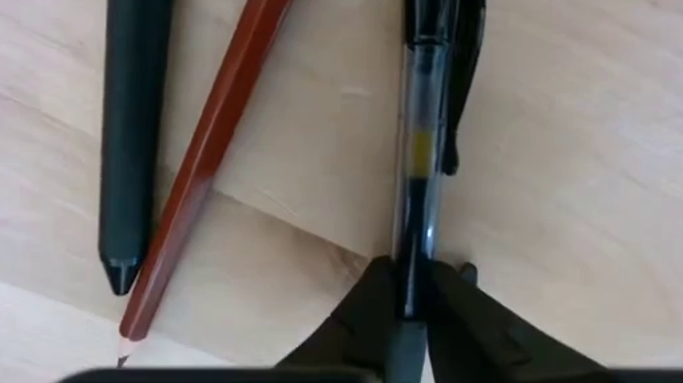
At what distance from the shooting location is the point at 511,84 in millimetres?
75

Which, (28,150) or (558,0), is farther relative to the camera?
(28,150)

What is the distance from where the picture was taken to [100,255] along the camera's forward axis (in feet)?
0.303

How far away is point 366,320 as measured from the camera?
73 millimetres

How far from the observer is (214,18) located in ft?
0.258

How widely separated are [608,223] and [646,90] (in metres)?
0.028

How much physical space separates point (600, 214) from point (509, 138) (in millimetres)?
28

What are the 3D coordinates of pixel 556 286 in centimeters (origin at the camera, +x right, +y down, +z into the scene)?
(4.8, 2.1, 9.3)

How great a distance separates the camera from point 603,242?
9.0 cm

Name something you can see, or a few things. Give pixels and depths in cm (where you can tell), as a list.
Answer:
- red pencil [207,163]: 8.5 cm
- clear-barrelled black pen [419,163]

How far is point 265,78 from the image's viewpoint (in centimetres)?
8.4

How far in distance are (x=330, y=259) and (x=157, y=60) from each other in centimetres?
5.2

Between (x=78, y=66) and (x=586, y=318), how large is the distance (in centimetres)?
11.8

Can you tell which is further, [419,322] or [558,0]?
[419,322]

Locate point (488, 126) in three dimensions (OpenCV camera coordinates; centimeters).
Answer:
(2.7, -1.2, 7.9)

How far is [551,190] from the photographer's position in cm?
8.5

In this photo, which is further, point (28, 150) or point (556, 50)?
point (28, 150)

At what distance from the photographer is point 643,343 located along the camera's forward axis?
0.304 feet
